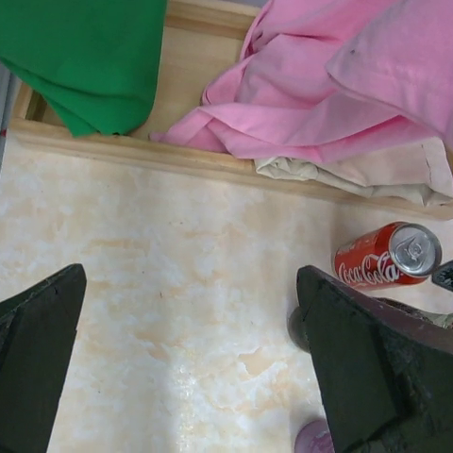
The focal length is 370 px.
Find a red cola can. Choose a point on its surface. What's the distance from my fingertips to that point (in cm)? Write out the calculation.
Where the fingertips would meet: at (191, 274), depth: about 14.9 cm
Red cola can: at (401, 254), depth: about 35.4 cm
Forward = object depth - fingertip depth = 35.4 - 14.9 = 20.5 cm
Right of the fingertips: about 20.5 cm
Down from the fingertips: about 0.7 cm
Straight-line distance = sqrt(forward^2 + right^2 + down^2) = sqrt(20.5^2 + 20.5^2 + 0.7^2) = 29.0 cm
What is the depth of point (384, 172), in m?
0.399
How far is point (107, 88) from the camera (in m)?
0.401
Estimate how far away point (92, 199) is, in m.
0.463
